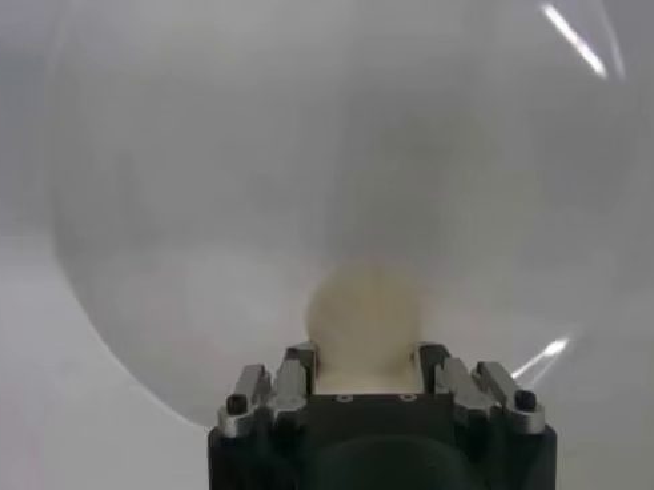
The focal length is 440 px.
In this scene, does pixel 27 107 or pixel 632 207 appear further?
pixel 632 207

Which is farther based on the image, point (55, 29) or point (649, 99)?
point (649, 99)

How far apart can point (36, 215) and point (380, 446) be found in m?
0.207

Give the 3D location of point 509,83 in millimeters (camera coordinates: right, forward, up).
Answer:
(103, 243, 91)

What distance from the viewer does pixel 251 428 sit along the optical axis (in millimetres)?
144

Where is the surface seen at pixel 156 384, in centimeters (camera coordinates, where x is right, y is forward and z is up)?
(-9.3, 24.3, -7.6)

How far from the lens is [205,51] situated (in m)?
0.222

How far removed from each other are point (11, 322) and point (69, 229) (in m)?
0.064

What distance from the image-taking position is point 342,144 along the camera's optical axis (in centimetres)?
23.9

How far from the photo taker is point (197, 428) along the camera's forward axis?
251mm

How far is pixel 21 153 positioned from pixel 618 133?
0.326 meters

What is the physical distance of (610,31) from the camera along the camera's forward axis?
252mm

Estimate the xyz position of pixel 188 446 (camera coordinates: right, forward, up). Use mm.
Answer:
(-80, 253, -117)

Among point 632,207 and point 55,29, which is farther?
point 632,207

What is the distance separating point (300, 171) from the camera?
239 mm

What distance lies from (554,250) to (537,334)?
5.3cm

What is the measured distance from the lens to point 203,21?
22.0 cm

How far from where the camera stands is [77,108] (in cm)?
21.4

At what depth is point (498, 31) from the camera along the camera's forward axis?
0.779 feet

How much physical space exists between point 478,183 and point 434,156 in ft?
0.101

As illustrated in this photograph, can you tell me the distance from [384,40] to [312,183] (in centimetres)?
8.4
